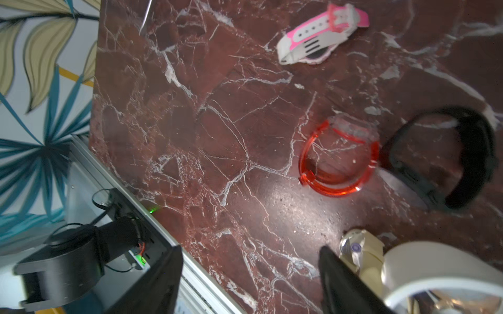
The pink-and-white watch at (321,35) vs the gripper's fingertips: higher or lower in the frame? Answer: Higher.
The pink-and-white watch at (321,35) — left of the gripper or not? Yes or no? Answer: No.
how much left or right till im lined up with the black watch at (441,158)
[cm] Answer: right: 16.3
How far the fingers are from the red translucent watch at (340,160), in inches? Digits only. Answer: 5.5
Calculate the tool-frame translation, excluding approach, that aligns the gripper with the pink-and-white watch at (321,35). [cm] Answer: right: 6.5; up: 10.6
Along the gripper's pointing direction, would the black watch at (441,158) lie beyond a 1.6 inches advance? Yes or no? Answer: Yes.
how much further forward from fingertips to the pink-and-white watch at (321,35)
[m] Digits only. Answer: 0.123
